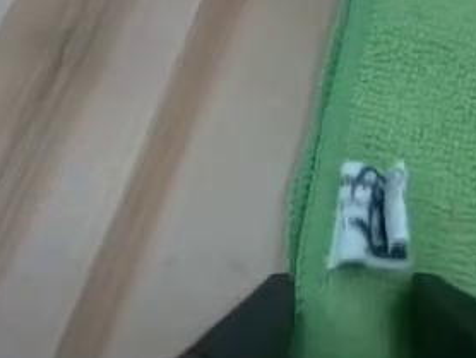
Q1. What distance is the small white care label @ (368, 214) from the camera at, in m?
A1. Roughly 0.116 m.

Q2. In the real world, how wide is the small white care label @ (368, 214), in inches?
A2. Roughly 0.6 in.

